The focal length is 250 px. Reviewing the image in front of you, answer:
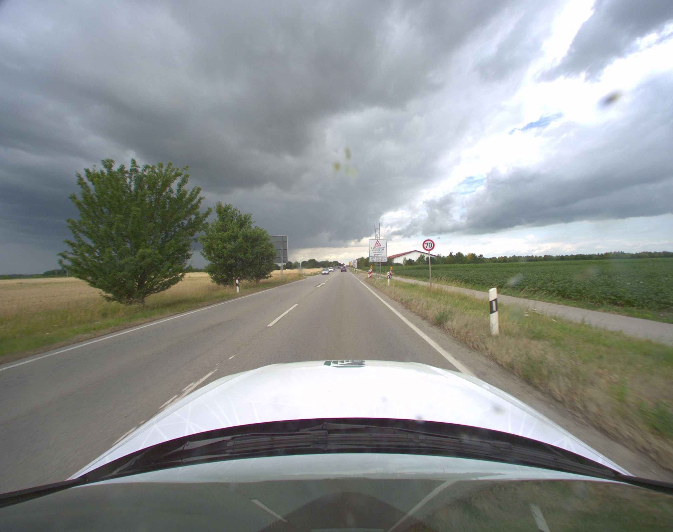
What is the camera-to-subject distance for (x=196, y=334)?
19.9 ft

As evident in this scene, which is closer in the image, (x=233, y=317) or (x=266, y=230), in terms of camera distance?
(x=233, y=317)

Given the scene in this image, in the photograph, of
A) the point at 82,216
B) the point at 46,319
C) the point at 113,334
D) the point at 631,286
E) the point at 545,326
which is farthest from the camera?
the point at 82,216

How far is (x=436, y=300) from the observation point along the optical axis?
8.77 meters

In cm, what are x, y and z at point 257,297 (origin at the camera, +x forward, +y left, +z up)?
(1371, 453, -179)

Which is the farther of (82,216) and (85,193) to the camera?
(82,216)

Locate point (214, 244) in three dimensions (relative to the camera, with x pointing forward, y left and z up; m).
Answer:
(19.08, 9.62, 1.54)

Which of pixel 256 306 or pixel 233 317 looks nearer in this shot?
pixel 233 317

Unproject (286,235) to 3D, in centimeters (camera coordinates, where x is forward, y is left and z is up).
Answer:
(3233, 703, 363)

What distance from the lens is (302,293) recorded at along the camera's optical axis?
14989 millimetres

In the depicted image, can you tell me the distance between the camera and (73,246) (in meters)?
10.1

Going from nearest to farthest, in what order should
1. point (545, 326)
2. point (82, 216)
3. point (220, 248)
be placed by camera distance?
point (545, 326)
point (82, 216)
point (220, 248)

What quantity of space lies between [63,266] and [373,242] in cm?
2345

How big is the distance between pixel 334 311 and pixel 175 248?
7991mm

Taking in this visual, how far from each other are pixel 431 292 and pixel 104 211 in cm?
1434

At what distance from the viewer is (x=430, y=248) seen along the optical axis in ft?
40.9

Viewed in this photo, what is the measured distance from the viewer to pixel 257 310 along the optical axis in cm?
923

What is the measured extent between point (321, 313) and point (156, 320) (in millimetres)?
5392

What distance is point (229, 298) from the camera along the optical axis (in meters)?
13.9

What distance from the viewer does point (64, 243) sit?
9.66 m

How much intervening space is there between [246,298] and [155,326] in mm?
6491

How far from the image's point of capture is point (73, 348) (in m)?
5.29

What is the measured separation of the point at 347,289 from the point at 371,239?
493 inches
